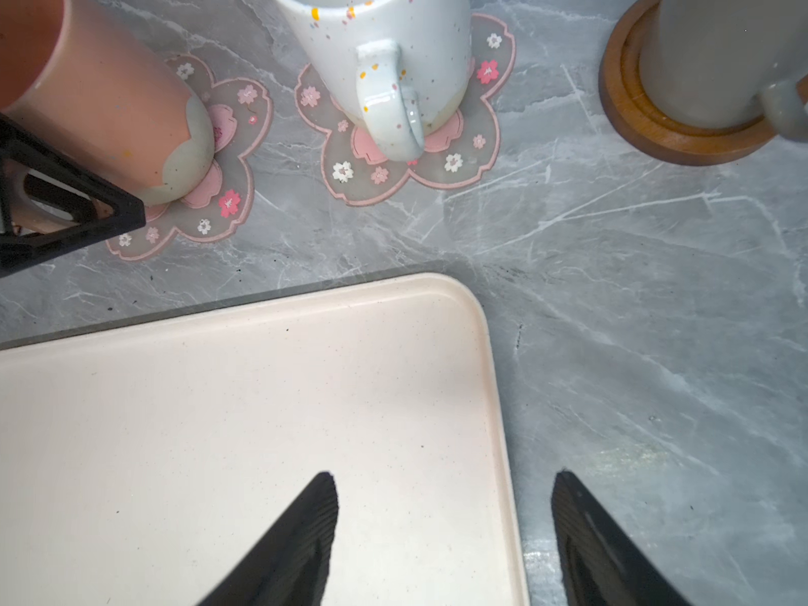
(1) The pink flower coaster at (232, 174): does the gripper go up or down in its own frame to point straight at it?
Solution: Up.
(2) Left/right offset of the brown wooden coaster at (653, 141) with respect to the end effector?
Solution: 12.0 cm right.
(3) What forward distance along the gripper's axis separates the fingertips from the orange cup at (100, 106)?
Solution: 14.2 cm.
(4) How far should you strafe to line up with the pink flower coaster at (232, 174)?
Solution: 14.8 cm left.
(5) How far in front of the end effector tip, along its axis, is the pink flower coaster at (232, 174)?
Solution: 19.4 cm.
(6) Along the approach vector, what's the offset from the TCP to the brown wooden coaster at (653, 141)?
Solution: 14.4 cm.
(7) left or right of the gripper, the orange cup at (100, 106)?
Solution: Left.
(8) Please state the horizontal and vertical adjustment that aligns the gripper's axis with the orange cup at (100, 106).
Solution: 17.8 cm left / 8.9 cm up.
